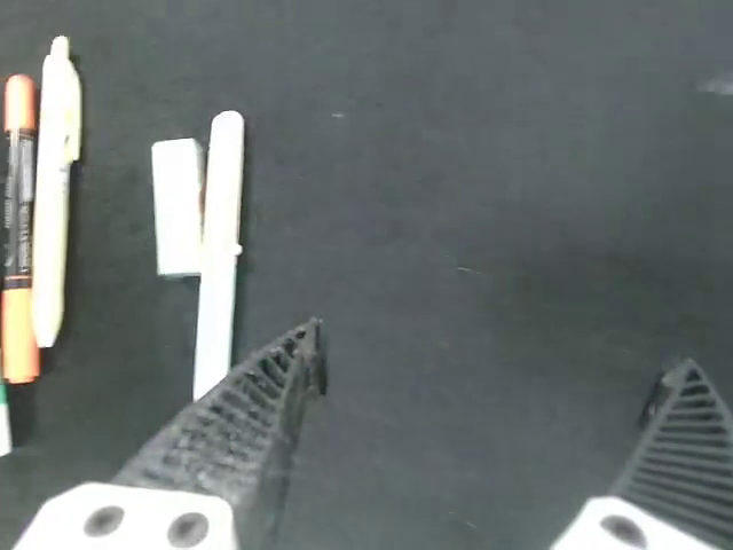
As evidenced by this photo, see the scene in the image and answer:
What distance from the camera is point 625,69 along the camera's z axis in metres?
0.24

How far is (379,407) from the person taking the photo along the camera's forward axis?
0.23 meters

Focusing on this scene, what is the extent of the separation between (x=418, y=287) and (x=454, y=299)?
1.7cm

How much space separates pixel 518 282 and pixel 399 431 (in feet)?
0.28

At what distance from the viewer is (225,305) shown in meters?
0.23

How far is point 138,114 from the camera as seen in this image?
9.87 inches

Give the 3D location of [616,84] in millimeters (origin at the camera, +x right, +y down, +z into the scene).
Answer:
(120, -86, 243)

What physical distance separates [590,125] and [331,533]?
21.7 cm

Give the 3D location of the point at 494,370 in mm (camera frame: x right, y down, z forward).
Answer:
(60, 45, 231)

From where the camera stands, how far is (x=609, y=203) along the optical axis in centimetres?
23.7

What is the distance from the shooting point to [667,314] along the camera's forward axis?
23.0 centimetres

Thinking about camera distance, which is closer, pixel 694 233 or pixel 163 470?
pixel 163 470

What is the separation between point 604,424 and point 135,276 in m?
0.22

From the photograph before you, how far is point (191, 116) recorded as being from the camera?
250 mm

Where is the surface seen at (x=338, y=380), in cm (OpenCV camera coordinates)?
(-1.0, 5.0, 23.3)

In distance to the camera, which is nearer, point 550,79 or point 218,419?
point 218,419

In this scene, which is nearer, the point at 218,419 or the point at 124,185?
the point at 218,419

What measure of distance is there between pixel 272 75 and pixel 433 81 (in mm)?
77

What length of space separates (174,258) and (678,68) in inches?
9.74

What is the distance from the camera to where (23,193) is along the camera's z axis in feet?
0.80

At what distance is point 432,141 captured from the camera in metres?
0.24
